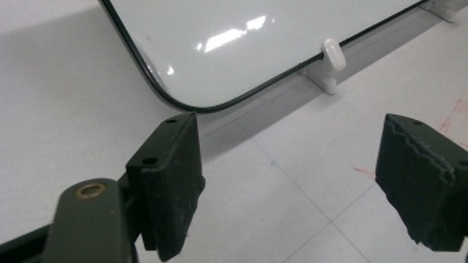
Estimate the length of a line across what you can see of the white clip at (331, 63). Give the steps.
Actual size: about 3.1 cm
Endpoints: (317, 85), (341, 50)
Size in pixels = sqrt((341 - 317)^2 + (85 - 50)^2) = 42 px
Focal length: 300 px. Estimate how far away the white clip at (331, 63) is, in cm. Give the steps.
Distance = focal length * actual size / size in pixels = 300 * 3.1 / 42 = 22.1 cm
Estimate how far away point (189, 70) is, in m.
0.160
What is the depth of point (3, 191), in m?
0.162
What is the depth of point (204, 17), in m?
0.164
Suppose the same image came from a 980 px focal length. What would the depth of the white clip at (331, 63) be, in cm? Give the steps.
Distance = focal length * actual size / size in pixels = 980 * 3.1 / 42 = 72.3 cm
